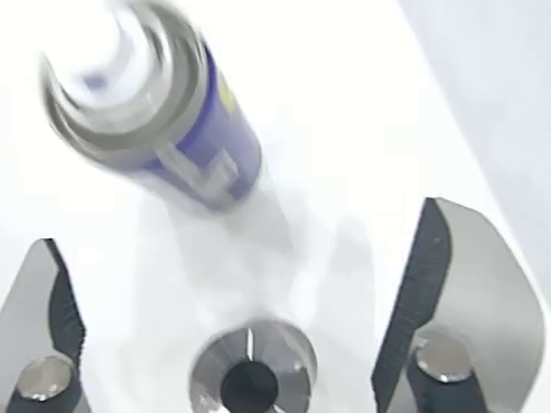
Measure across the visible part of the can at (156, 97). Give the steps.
Real span ≈ 4.3 cm
Edge pixels: (126, 174), (187, 18)
Span in the image = √((187 - 126)² + (174 - 18)²) = 168 px
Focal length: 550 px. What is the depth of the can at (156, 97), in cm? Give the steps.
Distance from the camera = focal length × real span / span in the image = 550 × 4.3 / 168 = 14.1 cm
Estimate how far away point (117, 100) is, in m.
0.126
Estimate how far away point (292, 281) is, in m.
0.213
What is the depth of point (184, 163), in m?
0.155
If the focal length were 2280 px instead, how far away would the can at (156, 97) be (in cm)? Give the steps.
Distance from the camera = focal length × real span / span in the image = 2280 × 4.3 / 168 = 58.4 cm
